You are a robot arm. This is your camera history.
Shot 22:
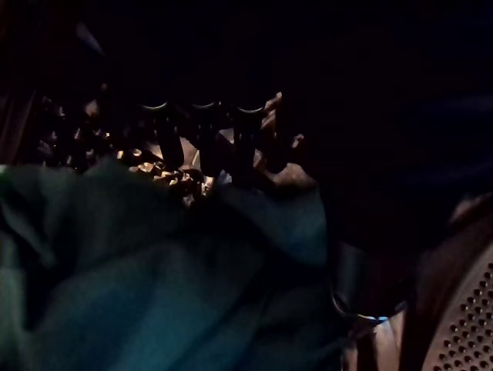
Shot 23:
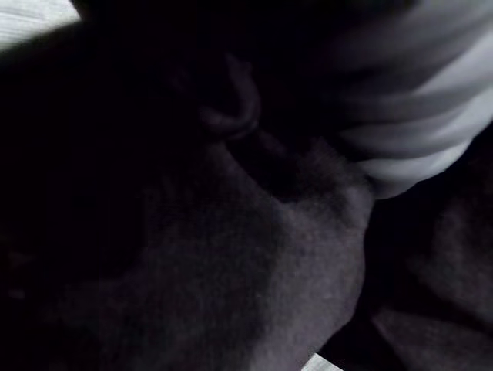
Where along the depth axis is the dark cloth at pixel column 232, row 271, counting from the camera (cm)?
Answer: 6.2 centimetres
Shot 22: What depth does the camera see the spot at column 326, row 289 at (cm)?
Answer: 13.4 centimetres
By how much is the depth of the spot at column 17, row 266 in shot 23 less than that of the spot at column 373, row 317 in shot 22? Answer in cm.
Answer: 6.2 centimetres
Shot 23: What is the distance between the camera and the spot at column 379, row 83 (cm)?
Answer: 6.1 centimetres
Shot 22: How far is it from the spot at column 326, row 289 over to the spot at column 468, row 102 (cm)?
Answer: 11.2 centimetres
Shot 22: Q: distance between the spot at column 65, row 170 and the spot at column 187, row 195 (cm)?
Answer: 6.4 centimetres
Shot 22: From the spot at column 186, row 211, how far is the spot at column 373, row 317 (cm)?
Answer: 12.3 centimetres
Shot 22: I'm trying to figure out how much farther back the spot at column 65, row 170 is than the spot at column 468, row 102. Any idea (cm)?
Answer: 6.3 centimetres
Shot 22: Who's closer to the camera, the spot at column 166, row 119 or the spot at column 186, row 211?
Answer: the spot at column 166, row 119
